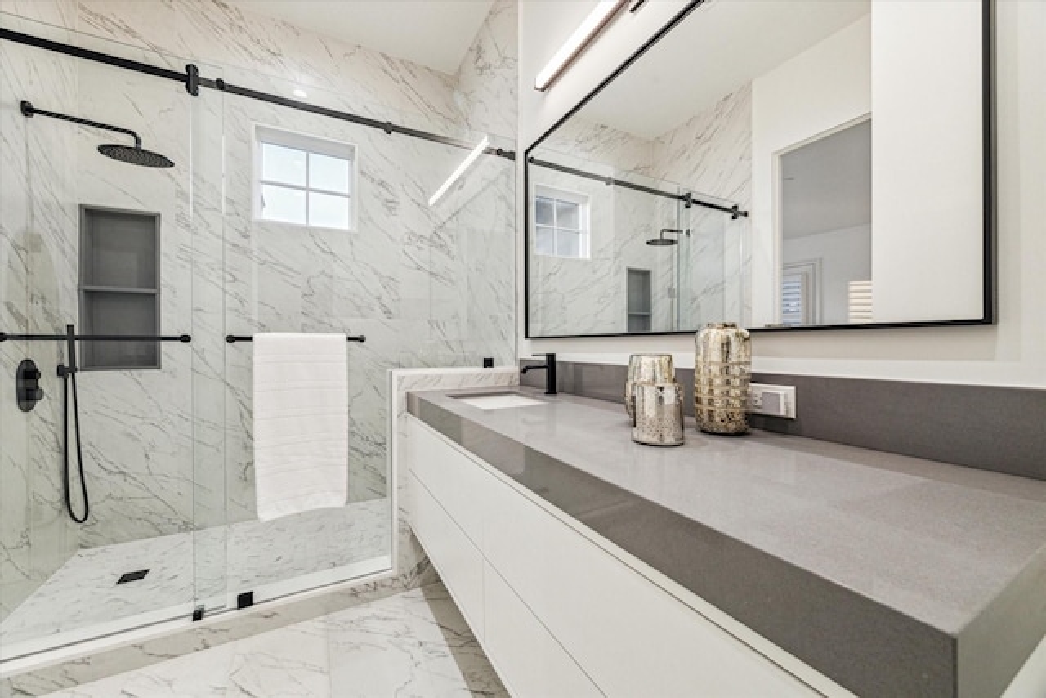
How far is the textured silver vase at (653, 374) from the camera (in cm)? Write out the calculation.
Opposite edges: (631, 354), (631, 424)
True size ≈ 14.6 cm
Apparent size = 424 - 354 = 70 px
Focal length ≈ 420 px
Distance from the camera = focal length · true size / apparent size = 420 · 14.6 / 70 = 87.6 cm
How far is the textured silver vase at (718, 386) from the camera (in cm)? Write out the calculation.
Opposite edges: (724, 322), (719, 435)
True size ≈ 24.2 cm
Apparent size = √((724 - 719)² + (435 - 322)²) = 113 px
Distance from the camera = focal length · true size / apparent size = 420 · 24.2 / 113 = 89.9 cm
